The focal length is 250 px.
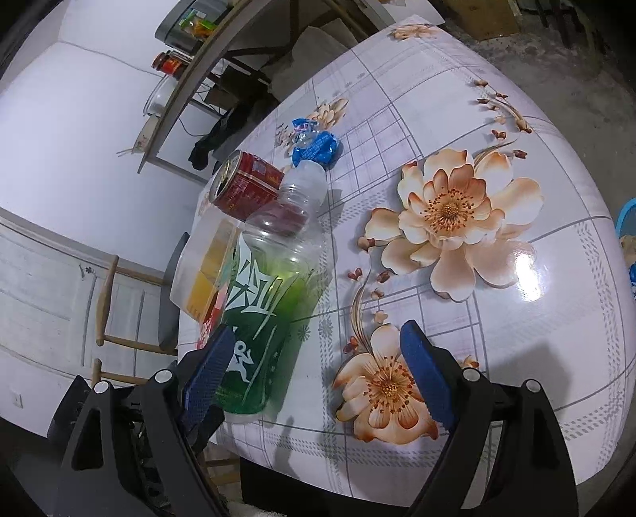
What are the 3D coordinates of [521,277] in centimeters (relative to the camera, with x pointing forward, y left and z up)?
(10.0, -11.5, -0.8)

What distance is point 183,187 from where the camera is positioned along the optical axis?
1.58 metres

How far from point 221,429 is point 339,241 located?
10.90 inches

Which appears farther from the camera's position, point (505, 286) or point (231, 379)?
point (231, 379)

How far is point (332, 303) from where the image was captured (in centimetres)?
19.3

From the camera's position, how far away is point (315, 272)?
218mm

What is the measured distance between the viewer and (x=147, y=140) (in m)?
0.79

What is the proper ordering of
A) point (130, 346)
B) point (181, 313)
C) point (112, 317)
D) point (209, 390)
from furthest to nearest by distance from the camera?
1. point (112, 317)
2. point (130, 346)
3. point (181, 313)
4. point (209, 390)

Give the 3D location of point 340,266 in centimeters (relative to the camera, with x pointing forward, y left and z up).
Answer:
(20.0, -2.1, -0.3)

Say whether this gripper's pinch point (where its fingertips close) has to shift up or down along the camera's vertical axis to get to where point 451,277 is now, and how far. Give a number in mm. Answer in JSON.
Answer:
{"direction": "up", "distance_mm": 27}

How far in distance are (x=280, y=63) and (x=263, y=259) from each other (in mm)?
1351

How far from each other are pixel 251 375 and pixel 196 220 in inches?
21.52

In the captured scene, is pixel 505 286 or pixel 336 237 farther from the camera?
pixel 336 237

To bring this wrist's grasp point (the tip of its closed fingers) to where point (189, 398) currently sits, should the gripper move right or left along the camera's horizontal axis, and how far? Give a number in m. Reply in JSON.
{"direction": "left", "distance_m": 0.043}

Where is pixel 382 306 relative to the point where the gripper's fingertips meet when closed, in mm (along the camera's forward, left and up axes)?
(33, -45, 6)

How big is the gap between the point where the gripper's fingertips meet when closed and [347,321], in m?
0.05

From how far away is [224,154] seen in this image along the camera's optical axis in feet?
3.50

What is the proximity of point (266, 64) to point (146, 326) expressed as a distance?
204.5 cm

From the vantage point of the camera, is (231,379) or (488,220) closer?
(488,220)

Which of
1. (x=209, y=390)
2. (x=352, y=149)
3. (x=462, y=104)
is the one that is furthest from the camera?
(x=352, y=149)

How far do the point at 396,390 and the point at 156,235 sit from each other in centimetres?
172.2

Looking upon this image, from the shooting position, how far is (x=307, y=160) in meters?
0.20

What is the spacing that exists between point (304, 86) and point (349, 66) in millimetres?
123

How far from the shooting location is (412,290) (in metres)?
0.15

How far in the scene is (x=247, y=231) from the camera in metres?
0.18

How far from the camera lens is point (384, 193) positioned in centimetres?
19.0

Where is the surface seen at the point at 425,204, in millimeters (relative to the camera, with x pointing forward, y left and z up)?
(160, -80, 41)
